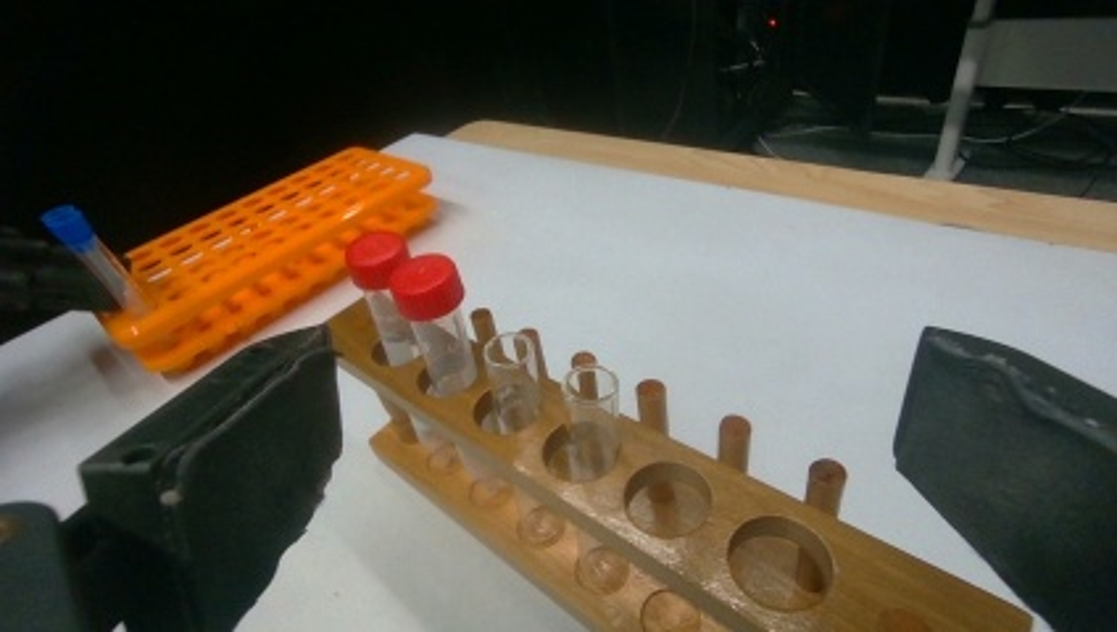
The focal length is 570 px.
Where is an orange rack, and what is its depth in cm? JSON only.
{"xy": [246, 262], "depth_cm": 38.4}
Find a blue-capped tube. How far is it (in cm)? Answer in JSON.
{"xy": [64, 219], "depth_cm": 31.1}
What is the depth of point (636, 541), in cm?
14.2
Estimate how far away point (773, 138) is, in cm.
192.9
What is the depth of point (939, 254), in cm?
33.8
